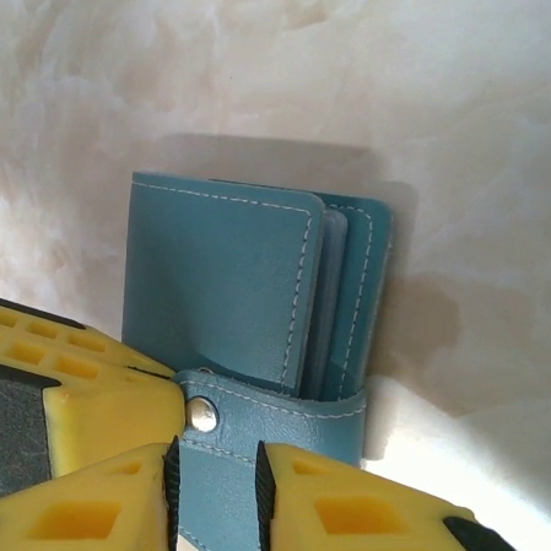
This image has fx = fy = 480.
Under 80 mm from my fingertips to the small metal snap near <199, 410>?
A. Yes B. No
A
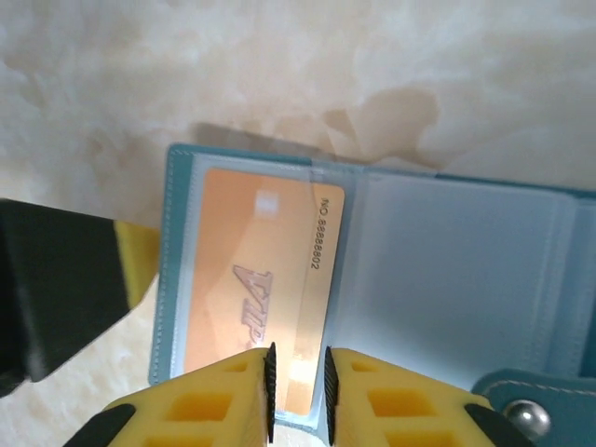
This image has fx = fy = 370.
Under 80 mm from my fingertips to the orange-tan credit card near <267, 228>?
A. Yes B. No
A
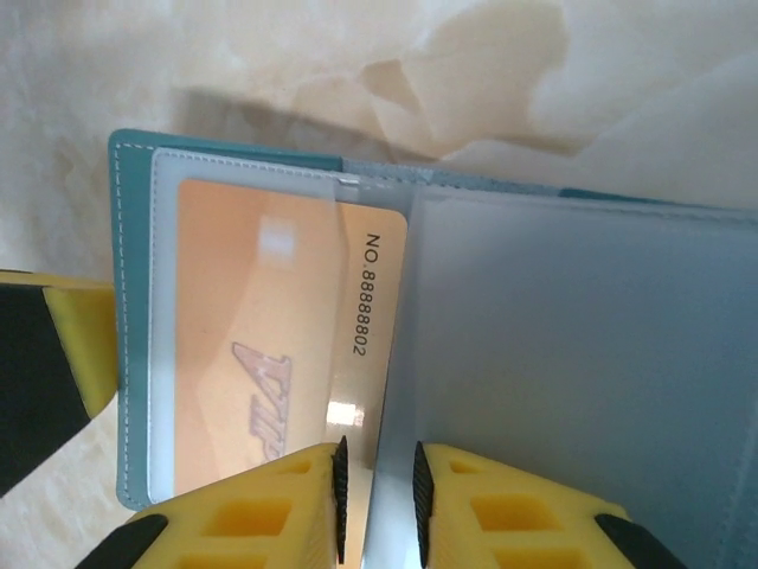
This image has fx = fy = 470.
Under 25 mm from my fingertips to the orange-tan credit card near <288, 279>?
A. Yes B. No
B
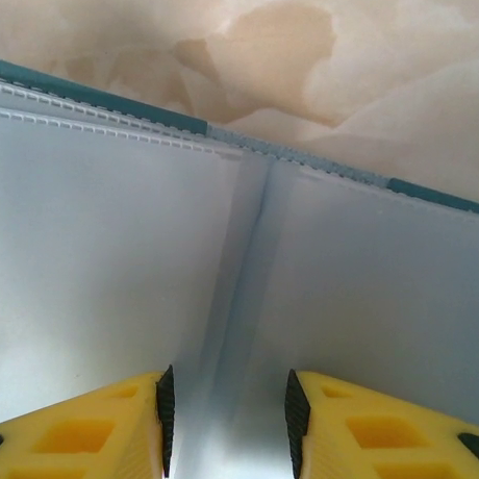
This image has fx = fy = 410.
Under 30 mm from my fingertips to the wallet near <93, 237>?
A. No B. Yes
A
